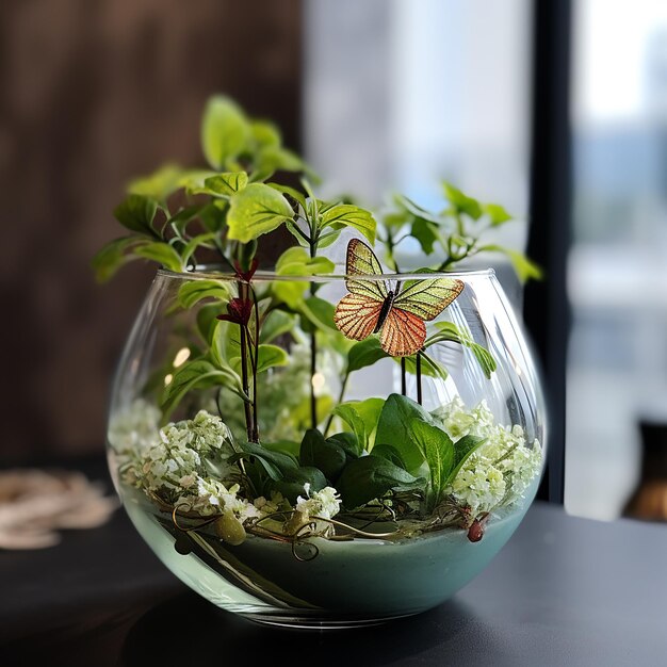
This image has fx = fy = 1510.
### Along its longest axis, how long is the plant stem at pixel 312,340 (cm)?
I'd guess 11 centimeters.

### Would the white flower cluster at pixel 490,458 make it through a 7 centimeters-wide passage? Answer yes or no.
yes

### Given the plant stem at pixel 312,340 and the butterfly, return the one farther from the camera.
Probably the plant stem.

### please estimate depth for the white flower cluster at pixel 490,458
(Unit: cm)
Somewhere near 70 centimeters.

